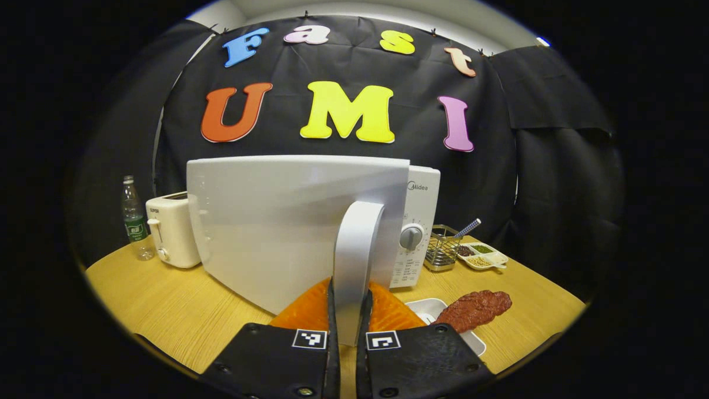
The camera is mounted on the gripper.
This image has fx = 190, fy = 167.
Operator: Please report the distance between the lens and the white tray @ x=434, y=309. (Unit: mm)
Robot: 204 mm.
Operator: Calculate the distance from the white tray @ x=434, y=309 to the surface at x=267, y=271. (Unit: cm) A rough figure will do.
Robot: 23 cm.
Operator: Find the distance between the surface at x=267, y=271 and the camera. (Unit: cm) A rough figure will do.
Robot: 15 cm.
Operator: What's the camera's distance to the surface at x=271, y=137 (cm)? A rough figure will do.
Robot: 56 cm.
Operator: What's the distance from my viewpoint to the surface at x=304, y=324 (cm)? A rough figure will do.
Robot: 7 cm.
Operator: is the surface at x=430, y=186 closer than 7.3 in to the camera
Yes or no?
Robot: No.
